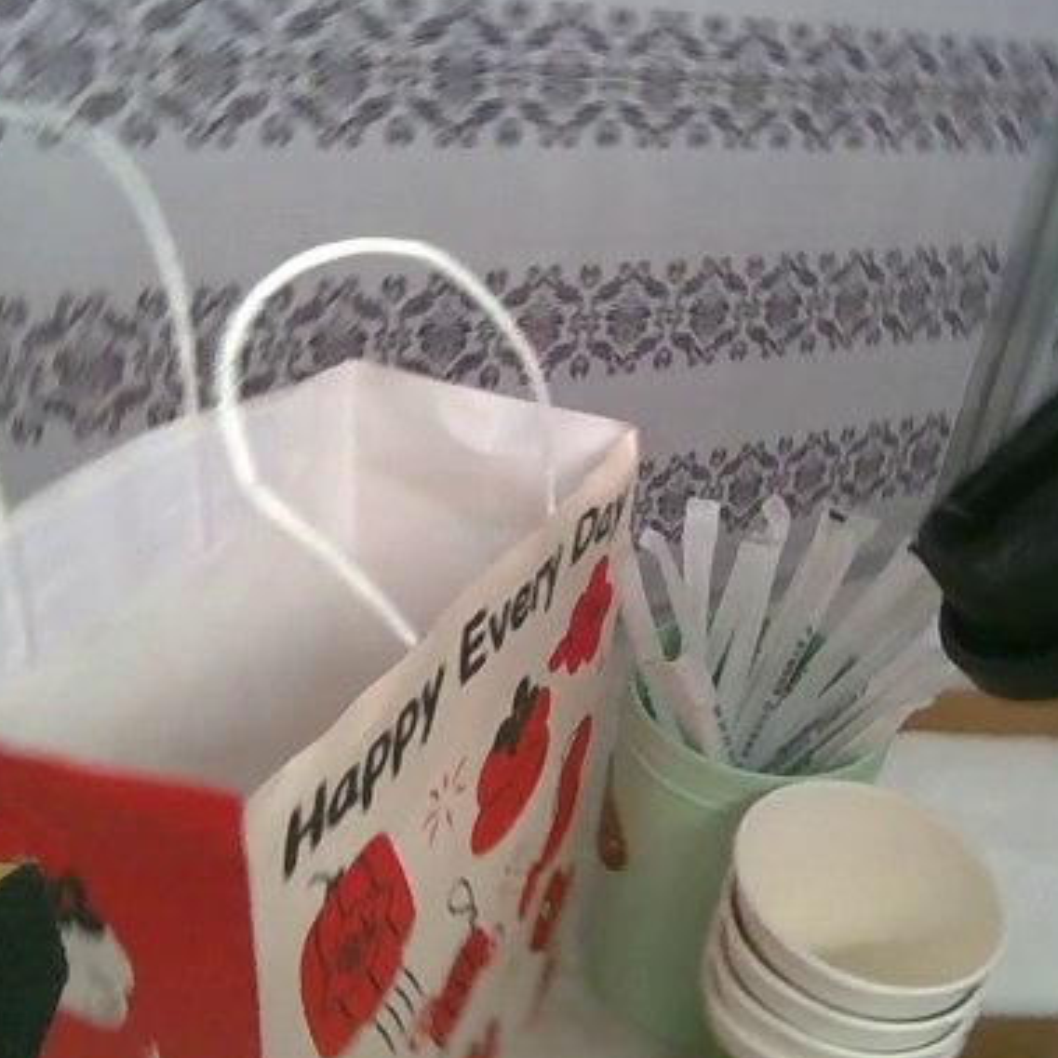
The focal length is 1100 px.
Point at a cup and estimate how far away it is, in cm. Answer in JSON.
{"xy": [869, 908], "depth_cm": 37.3}
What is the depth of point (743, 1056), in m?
0.35
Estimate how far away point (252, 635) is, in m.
0.39
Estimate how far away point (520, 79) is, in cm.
54.8
